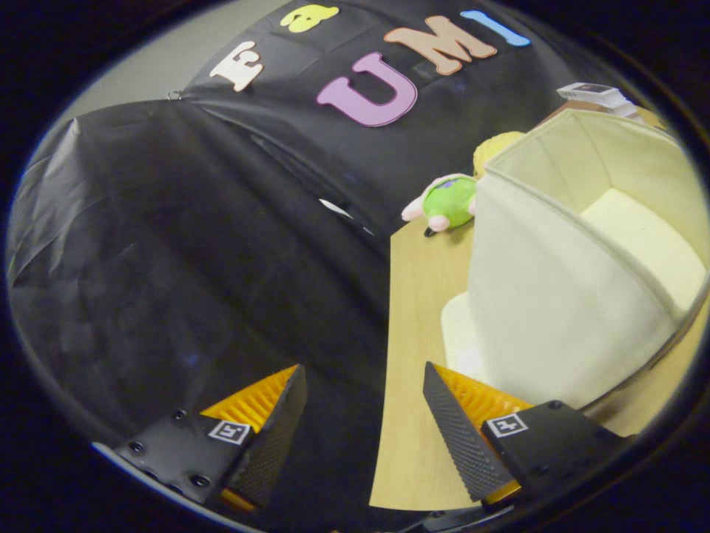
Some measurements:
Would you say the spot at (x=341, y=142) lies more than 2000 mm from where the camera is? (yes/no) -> No.
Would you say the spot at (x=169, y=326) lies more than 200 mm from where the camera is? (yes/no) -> Yes.
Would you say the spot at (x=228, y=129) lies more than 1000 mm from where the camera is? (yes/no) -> No.
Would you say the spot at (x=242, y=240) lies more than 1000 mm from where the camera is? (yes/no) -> No.
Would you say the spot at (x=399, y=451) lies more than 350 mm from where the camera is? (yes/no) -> No.
